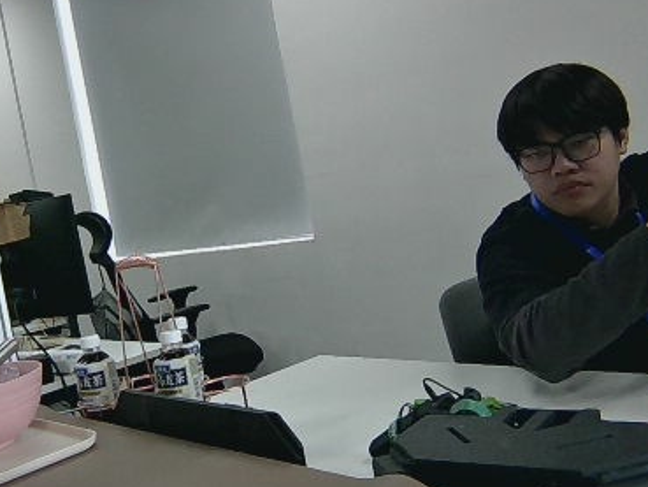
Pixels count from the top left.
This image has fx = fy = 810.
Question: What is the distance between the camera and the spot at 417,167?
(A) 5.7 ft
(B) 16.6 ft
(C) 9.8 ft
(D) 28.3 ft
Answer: (C) 9.8 ft

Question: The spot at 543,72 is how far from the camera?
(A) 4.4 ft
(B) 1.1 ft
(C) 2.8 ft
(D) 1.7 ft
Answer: (A) 4.4 ft

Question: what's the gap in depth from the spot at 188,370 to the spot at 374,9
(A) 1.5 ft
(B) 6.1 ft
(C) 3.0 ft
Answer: (B) 6.1 ft

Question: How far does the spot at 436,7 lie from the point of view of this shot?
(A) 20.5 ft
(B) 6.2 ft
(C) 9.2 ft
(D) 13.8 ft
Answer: (C) 9.2 ft

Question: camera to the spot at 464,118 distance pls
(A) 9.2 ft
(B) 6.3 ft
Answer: (A) 9.2 ft

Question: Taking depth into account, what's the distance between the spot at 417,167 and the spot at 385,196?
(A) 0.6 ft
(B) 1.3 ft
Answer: (A) 0.6 ft

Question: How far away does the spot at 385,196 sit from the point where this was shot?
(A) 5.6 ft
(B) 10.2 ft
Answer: (B) 10.2 ft

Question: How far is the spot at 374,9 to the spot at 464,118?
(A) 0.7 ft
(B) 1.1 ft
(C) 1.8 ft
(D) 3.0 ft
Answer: (C) 1.8 ft

